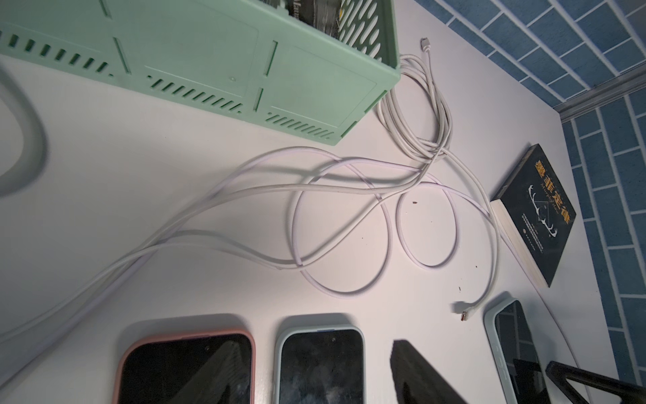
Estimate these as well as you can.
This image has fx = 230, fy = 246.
jaws-to-pink phone at (180, 368) translation: 0.080 m to the left; 0.048 m down; 0.017 m forward
the pink-cased phone at (185, 335) lateral side vs the fingertips: left
the pink-cased phone at (185, 335) distance along gripper axis: 0.029 m
